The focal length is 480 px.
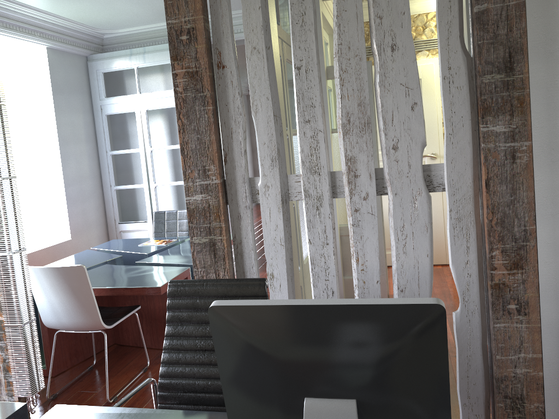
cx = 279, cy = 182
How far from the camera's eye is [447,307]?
4.15m

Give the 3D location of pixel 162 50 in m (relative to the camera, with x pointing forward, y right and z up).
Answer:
(5.60, -1.36, 1.53)

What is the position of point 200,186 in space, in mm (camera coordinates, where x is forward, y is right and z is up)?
(2195, -361, -20)

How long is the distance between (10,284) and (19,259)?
14cm

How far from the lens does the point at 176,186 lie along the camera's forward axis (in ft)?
20.1

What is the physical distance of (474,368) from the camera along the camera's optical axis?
2.04 metres

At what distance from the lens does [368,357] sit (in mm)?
953

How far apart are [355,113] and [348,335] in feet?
4.11

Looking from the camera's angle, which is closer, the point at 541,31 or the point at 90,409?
the point at 90,409

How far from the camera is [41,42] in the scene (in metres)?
5.03

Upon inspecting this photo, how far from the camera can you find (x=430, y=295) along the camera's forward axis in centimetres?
205

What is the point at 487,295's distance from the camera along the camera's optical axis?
6.59 feet

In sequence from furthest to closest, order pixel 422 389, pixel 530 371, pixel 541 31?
pixel 530 371
pixel 541 31
pixel 422 389

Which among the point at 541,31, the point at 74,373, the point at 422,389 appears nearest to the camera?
the point at 422,389

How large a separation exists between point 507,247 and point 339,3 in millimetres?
1205

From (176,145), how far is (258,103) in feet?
12.2

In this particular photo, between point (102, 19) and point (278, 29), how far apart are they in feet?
9.83

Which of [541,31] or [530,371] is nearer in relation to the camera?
[541,31]

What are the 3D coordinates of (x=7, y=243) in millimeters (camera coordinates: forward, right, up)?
(2552, -1434, -323)

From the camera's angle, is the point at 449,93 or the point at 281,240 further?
the point at 281,240

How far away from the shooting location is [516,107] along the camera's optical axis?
1.86 metres

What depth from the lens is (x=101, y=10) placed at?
479 centimetres

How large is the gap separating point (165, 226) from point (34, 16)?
2.44 m
